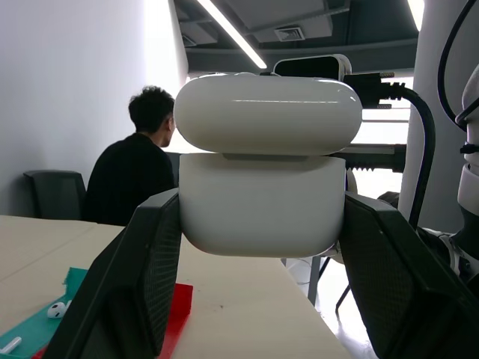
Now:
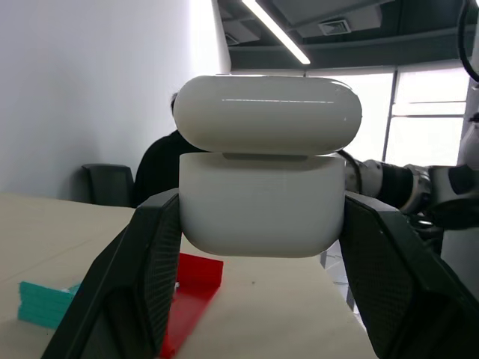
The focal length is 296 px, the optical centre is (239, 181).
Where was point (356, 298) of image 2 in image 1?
on the gripper
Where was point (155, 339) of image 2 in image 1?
on the gripper
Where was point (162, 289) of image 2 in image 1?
on the gripper
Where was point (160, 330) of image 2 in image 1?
on the gripper
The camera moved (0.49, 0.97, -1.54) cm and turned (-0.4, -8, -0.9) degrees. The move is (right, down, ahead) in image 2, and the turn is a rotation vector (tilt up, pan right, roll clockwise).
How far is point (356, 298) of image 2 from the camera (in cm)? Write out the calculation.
Match in image 1: it moves with the camera, so can't triangulate
Depth by eye ≈ 7.8 cm
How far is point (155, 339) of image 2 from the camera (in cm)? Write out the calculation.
Match in image 1: it moves with the camera, so can't triangulate
Depth by eye ≈ 6.7 cm
